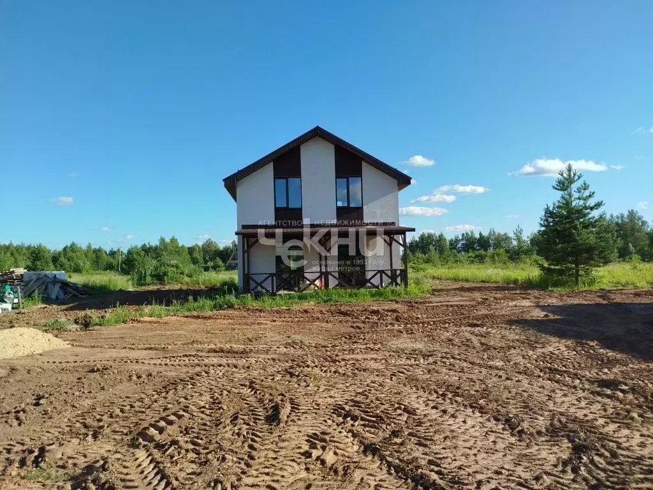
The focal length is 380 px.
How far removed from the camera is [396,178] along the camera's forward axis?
59.8 ft

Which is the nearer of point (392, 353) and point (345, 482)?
point (345, 482)

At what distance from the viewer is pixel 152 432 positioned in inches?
165

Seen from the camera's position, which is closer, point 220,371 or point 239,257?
point 220,371

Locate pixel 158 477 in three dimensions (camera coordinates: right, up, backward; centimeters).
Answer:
(-149, -206, -338)

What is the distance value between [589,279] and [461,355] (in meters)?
15.5

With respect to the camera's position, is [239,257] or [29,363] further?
[239,257]

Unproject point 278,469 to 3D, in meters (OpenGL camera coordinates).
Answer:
(-0.43, -2.05, -3.49)

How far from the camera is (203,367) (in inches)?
267

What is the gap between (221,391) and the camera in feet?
18.2

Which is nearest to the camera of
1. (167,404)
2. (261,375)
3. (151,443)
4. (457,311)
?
(151,443)

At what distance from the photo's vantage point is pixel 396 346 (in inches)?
319

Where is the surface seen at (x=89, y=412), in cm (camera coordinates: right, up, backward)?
(-300, -212, -484)

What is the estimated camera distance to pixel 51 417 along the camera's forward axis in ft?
15.5

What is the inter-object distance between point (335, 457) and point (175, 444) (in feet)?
5.52

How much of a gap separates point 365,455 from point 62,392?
4.66 meters

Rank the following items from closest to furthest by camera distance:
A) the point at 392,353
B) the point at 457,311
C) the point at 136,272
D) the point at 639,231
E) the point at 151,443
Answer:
the point at 151,443 → the point at 392,353 → the point at 457,311 → the point at 136,272 → the point at 639,231

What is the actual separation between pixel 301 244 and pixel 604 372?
13.0 metres

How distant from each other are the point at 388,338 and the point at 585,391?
421 cm

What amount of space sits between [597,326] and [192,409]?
9810 mm

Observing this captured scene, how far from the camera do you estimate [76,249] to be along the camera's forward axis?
55562mm

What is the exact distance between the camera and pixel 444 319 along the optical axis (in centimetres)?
1111

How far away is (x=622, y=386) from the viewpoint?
5355mm
